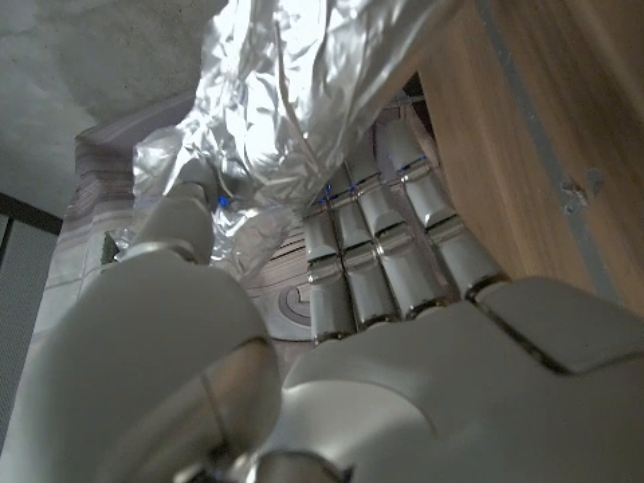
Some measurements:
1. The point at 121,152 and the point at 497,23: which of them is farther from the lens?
the point at 121,152
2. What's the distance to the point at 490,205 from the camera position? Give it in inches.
14.3 inches
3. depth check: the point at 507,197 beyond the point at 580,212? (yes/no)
yes
